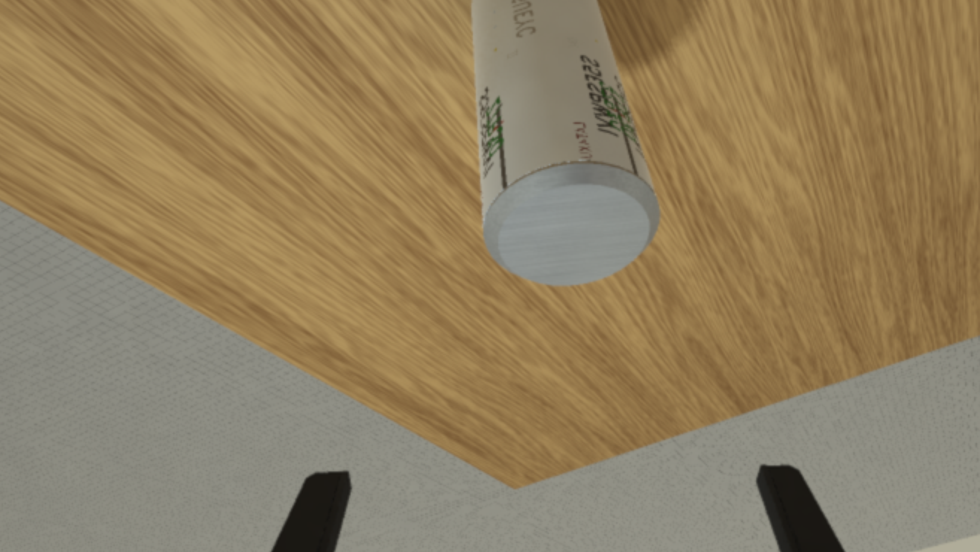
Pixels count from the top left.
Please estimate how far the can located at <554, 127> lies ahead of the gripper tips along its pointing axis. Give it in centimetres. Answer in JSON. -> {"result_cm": 8.6}
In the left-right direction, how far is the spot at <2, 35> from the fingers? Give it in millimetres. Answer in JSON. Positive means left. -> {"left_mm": 214}
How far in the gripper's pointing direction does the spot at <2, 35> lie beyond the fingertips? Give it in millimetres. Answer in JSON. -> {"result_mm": 188}
